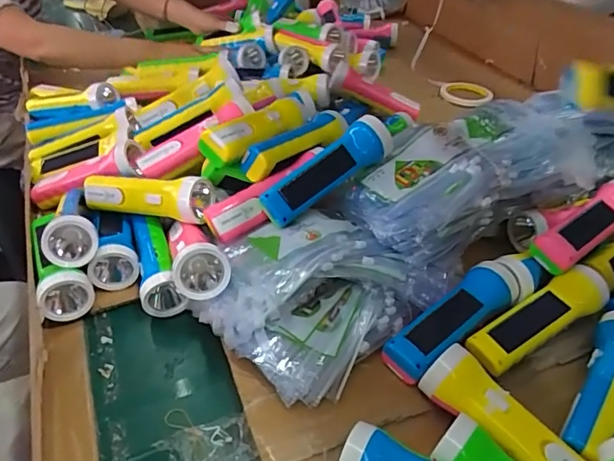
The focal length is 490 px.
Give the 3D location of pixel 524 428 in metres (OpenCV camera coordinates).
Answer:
(0.176, 0.160, 0.396)

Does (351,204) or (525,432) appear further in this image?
(351,204)

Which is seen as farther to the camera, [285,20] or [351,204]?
[285,20]

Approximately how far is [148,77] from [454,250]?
0.616 m

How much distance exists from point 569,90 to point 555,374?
0.298 metres

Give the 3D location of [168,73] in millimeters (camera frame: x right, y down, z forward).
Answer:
(-240, -271, 846)

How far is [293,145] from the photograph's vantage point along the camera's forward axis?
57.5cm

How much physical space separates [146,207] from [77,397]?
0.216 metres

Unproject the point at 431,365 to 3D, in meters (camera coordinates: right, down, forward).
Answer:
(0.110, 0.119, 0.433)

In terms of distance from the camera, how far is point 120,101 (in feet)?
2.512

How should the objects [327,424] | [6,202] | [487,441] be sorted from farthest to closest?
[6,202] → [327,424] → [487,441]

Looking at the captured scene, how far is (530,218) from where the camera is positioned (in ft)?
1.956

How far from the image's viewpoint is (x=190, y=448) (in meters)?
0.428

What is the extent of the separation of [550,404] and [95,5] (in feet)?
4.596

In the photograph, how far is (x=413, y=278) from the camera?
50.0 cm

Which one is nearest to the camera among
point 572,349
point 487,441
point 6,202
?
point 487,441

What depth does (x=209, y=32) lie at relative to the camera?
3.384ft

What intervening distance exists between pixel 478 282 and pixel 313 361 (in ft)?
0.644

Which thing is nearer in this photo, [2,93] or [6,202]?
[2,93]

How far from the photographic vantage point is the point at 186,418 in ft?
1.490

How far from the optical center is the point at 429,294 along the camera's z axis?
512 millimetres

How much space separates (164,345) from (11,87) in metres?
0.969

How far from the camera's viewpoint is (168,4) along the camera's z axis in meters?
1.015
